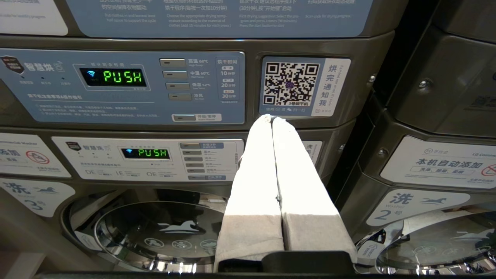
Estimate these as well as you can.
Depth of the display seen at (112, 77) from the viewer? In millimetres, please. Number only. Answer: 289
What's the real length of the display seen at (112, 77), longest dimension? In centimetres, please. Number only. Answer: 7.1
